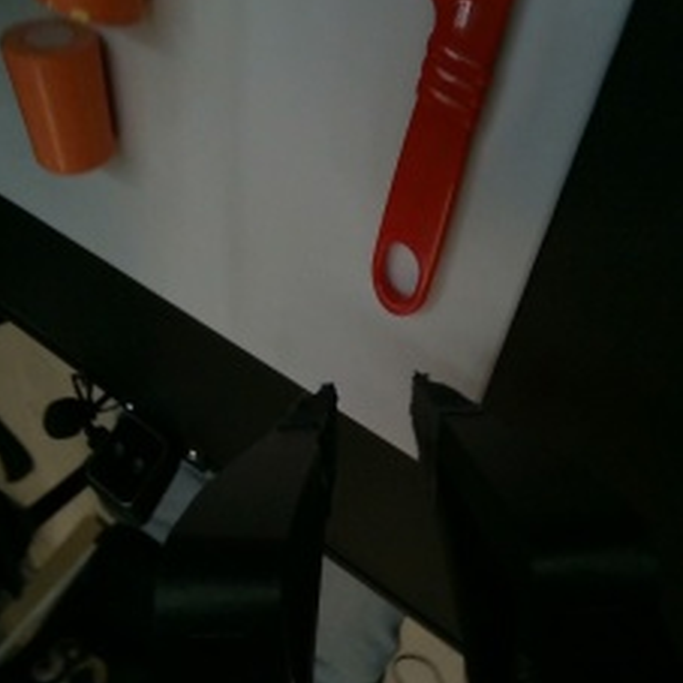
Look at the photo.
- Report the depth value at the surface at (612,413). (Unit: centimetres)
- 17.0 centimetres
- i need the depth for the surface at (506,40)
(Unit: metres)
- 0.137 metres
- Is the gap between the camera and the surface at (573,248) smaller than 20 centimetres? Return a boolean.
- True
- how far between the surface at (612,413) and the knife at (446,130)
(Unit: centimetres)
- 9.8 centimetres
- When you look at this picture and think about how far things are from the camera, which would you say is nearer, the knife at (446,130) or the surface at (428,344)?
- The knife at (446,130)
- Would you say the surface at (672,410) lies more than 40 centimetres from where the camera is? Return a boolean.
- False
